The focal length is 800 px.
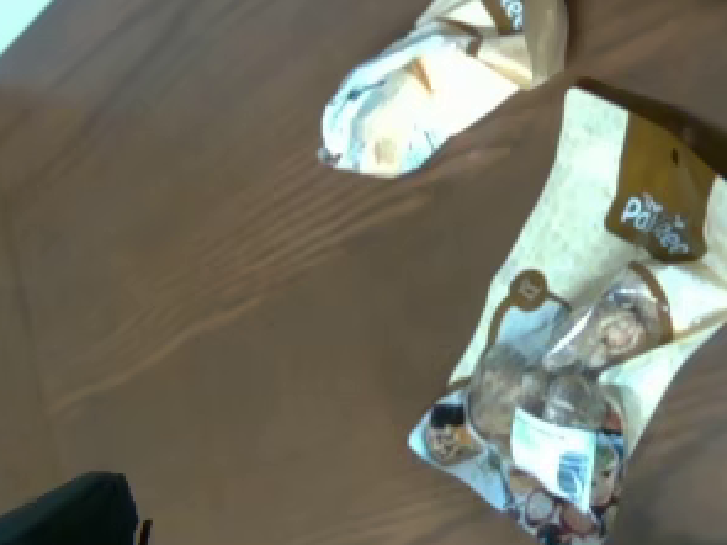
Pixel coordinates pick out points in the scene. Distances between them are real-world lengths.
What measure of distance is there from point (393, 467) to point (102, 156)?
0.379 metres

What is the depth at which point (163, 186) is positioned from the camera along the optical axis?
0.662 meters

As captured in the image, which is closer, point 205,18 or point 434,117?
point 434,117

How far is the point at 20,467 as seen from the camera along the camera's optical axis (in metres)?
0.740

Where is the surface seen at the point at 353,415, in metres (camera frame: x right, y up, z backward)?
(-0.004, -0.092, -0.534)

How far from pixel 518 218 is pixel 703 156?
0.112 meters

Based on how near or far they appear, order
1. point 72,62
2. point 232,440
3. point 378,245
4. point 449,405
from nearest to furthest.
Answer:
point 449,405
point 378,245
point 232,440
point 72,62

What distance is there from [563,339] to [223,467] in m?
0.316

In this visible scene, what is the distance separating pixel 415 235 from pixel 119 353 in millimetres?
314

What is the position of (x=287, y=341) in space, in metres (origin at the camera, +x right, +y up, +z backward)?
(-0.049, -0.047, -0.573)

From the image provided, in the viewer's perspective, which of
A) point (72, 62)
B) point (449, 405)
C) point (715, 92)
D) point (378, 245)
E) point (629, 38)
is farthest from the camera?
point (72, 62)

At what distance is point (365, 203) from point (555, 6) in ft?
0.607

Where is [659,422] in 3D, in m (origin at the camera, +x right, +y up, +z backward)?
(0.152, -0.078, -0.396)

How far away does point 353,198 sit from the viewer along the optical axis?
0.533 m

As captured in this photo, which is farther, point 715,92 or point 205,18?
point 205,18

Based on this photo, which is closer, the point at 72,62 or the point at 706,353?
the point at 706,353

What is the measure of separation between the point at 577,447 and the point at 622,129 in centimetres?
15.9

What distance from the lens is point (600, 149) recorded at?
0.406 meters

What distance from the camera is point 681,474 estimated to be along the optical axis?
38.9 cm

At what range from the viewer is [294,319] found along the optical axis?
0.569 m

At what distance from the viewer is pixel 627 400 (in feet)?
1.295

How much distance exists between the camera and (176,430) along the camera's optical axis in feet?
2.142

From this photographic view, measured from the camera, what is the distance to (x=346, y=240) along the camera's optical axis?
53.8cm
